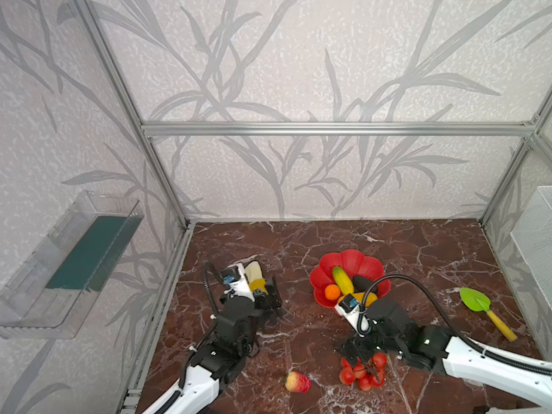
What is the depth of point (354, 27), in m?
0.783
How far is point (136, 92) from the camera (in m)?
0.888
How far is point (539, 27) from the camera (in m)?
0.786
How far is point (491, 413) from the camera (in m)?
0.643
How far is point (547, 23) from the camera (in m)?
0.778
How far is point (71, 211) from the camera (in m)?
0.719
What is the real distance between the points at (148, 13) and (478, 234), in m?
1.215
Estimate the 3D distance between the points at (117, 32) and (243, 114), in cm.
34.2
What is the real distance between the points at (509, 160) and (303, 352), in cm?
92.9
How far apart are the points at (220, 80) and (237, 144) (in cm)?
19.7
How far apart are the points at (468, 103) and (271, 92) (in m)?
0.581
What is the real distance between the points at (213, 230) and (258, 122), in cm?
45.9
